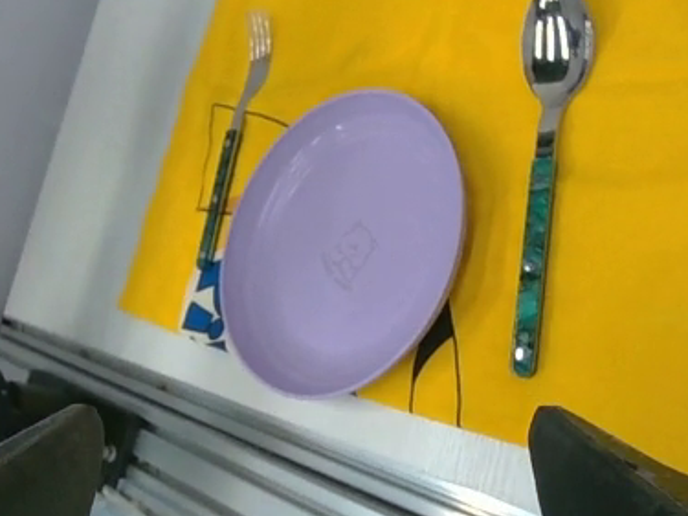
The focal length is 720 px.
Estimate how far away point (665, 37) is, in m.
0.36
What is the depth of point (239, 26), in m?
0.62
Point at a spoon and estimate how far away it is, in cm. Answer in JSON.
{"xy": [558, 26], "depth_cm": 37.6}
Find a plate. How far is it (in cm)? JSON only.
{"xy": [345, 226], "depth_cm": 47.4}
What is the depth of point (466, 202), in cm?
41.5
